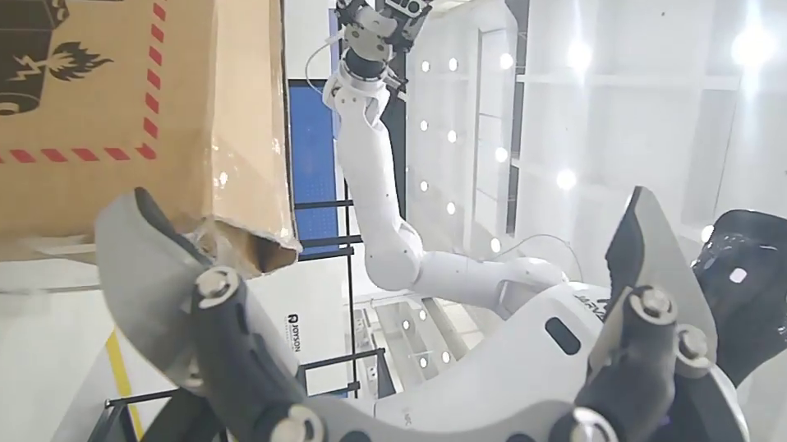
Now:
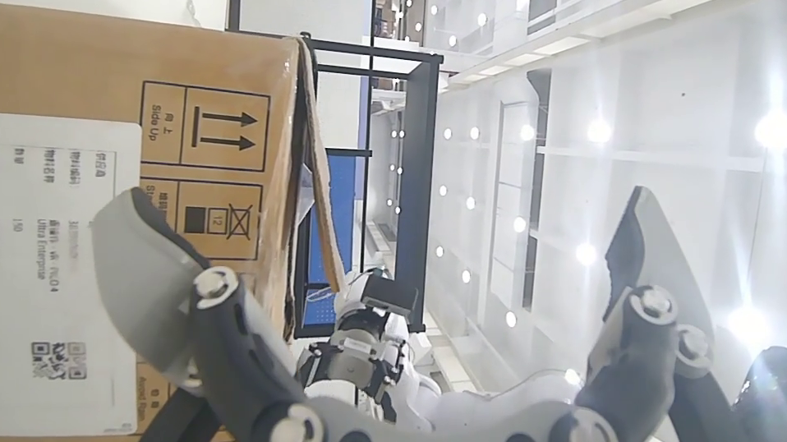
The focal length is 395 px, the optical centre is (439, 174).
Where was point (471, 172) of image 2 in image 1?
[452, 104]
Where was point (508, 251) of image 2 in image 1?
[491, 182]
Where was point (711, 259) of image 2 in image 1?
[685, 176]
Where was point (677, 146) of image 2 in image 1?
[655, 67]
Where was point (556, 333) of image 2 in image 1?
[538, 254]
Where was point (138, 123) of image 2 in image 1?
moved
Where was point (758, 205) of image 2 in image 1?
[732, 122]
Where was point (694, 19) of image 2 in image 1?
out of view
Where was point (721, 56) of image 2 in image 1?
out of view
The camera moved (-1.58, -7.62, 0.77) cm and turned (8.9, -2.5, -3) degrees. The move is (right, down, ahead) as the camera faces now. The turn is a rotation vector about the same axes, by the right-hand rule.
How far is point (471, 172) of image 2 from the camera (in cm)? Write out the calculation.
In image 1: (452, 104)
Lens distortion: small
With the camera's turn undone = (452, 104) rotated by (-8.9, 2.5, 3) degrees = (471, 167)
Parallax in y = 167 - 172 = -5 px, too small to triangulate
Depth ≈ 753.0 cm
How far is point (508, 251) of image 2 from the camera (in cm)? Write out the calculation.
In image 1: (491, 182)
Lens distortion: small
With the camera's turn undone = (491, 182) rotated by (-8.9, 2.5, 3) degrees = (508, 248)
Parallax in y = 248 - 251 = -3 px, too small to triangulate
Depth ≈ 670.2 cm
